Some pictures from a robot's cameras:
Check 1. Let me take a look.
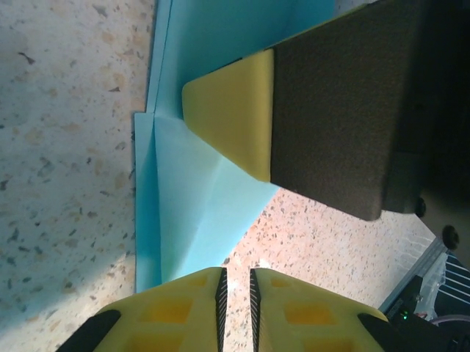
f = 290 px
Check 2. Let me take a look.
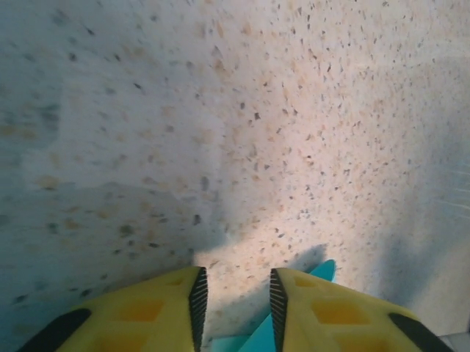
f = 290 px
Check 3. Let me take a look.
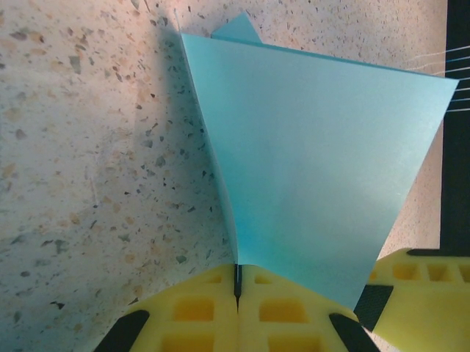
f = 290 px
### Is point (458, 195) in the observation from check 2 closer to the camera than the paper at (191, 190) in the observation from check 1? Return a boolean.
False

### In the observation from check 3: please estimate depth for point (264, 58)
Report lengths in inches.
3.5

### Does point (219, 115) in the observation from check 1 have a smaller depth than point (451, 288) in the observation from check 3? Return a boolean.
True

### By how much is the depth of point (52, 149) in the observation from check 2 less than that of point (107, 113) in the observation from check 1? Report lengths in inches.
0.9

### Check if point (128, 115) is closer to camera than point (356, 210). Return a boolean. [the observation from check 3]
True

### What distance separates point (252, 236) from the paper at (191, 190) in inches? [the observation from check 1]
1.9

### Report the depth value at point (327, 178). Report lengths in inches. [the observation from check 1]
2.8

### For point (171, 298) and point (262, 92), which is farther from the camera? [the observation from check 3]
point (262, 92)

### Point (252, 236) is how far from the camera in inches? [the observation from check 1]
5.7

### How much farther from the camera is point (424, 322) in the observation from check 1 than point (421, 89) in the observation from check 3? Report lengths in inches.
10.6

